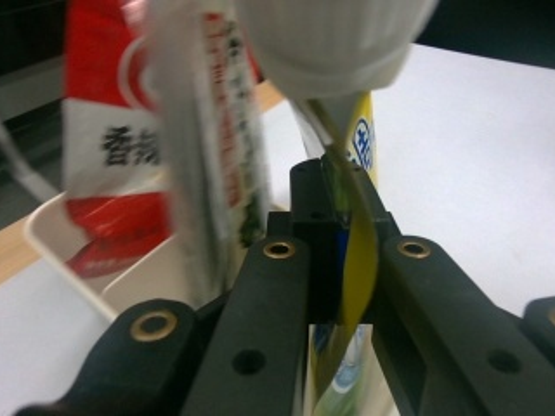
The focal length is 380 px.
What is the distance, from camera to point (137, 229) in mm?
252

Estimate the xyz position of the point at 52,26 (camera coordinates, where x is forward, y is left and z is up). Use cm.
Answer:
(159.6, 91.8, 74.5)

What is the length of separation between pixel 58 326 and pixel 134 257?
3.87 inches

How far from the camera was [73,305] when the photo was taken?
0.995 ft

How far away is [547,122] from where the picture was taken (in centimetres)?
45.4

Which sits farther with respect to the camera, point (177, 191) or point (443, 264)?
point (177, 191)

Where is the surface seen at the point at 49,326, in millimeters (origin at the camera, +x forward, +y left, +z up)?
(291, 170, -89)

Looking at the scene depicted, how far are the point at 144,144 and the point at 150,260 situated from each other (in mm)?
80

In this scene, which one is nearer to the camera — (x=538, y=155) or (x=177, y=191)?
(x=177, y=191)

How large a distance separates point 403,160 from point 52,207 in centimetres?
33.2

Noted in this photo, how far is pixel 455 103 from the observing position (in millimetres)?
505

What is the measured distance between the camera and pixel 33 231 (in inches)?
9.27

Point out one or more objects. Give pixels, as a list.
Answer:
- yellow film (358, 260)
- cap (328, 44)

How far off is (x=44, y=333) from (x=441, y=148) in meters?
0.421

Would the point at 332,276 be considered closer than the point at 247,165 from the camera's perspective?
Yes

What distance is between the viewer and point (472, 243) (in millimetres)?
317

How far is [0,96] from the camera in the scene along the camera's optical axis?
1.395 metres

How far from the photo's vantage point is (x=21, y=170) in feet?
4.979
